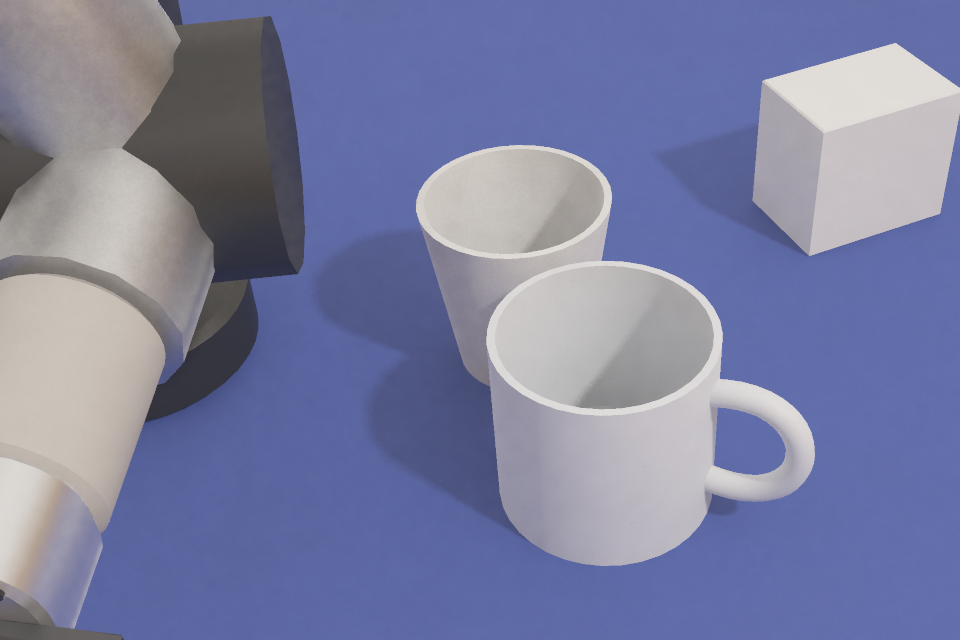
I'm checking: the spot at pixel <242, 325> further than 100 centimetres from the camera?
1: No
2: Yes
1: No
By how much does the camera's distance to the cup at <507, 220> exceed its distance to the mug at <629, 454>?
1: 6.5 centimetres
2: 12.6 centimetres
2: 12.6 centimetres
Tell me which of the spot at pixel <950, 541> and the box at <854, 147> is more distant from the lens.
1: the box at <854, 147>
2: the spot at pixel <950, 541>
1: the box at <854, 147>
Now determine: the spot at pixel <695, 347> or the spot at pixel <918, 156>, which is farther from the camera?
1: the spot at pixel <918, 156>
2: the spot at pixel <695, 347>
1: the spot at pixel <918, 156>
